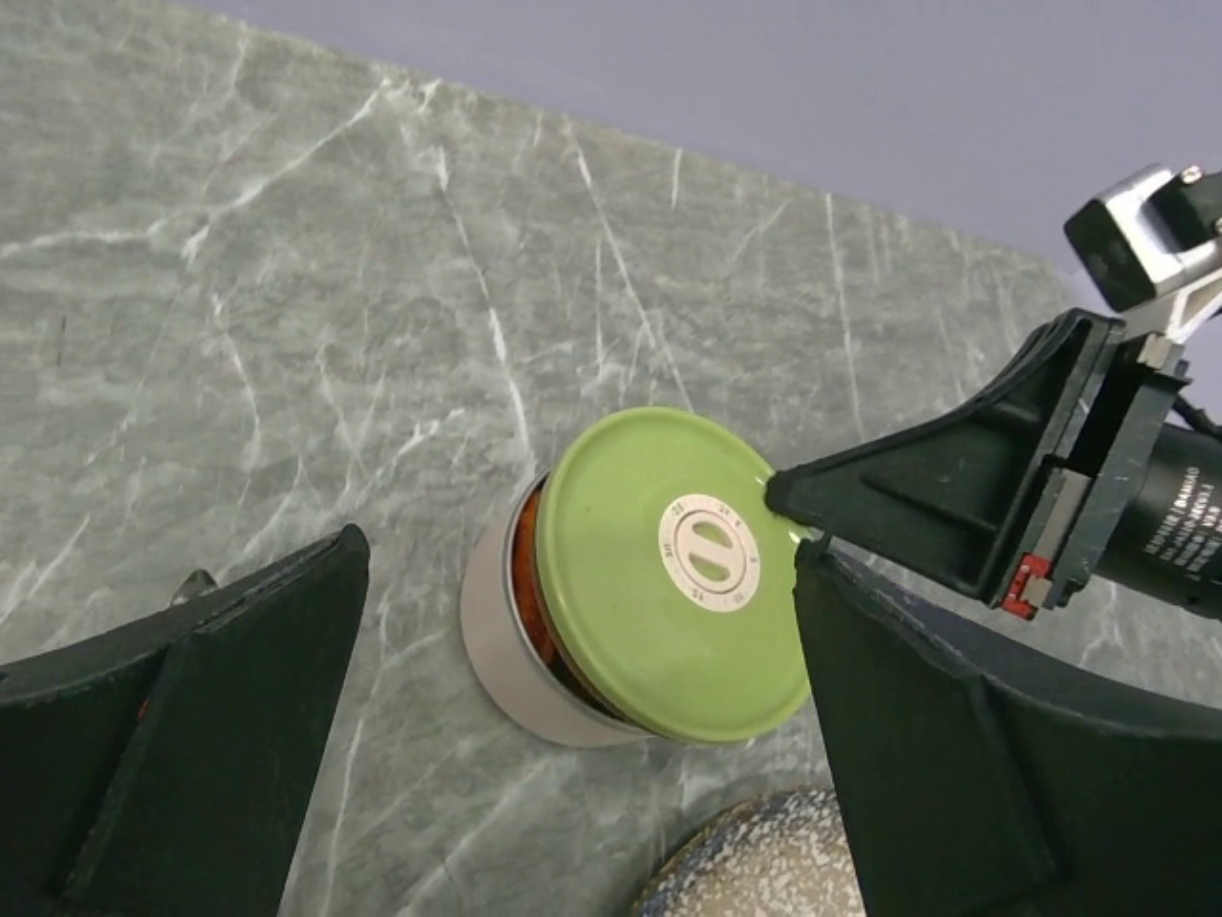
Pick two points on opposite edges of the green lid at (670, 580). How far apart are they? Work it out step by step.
Real size ≈ 11.2 cm
Opposite edges: (664, 409), (677, 737)
Size in pixels = √((677 − 664)² + (737 − 409)²) = 328 px
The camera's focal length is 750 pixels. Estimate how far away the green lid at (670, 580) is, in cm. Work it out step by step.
Depth = focal length × real size / size in pixels = 750 × 11.2 / 328 = 25.6 cm
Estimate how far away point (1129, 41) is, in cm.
53.0
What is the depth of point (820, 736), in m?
0.379
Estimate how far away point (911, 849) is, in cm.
9.1
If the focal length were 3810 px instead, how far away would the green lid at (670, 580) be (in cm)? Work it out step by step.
Depth = focal length × real size / size in pixels = 3810 × 11.2 / 328 = 130.1 cm
